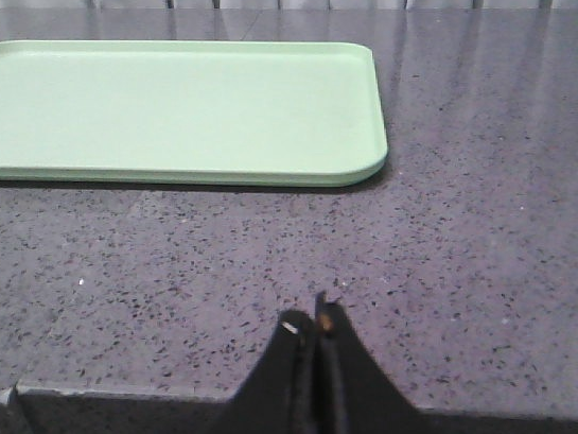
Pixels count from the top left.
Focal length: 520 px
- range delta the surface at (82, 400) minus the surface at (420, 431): 11.6 cm
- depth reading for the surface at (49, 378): 19.0 cm
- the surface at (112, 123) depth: 37.6 cm
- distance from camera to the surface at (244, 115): 38.6 cm
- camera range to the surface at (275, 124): 37.0 cm
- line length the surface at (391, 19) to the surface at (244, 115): 35.4 cm
